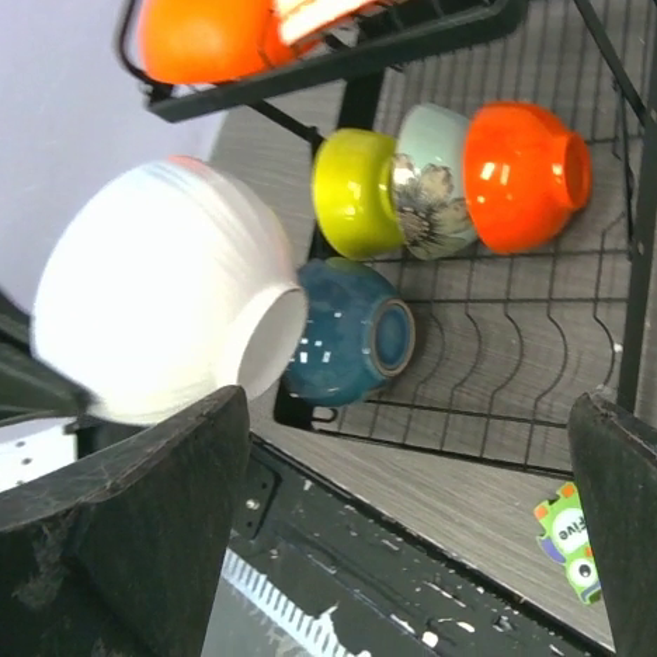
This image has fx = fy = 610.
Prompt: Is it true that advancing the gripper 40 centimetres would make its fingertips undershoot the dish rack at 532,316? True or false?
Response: false

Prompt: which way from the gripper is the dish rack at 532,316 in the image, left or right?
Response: right

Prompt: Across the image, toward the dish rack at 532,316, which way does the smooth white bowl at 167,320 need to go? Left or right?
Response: right

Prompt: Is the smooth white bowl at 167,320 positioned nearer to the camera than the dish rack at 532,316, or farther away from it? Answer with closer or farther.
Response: closer

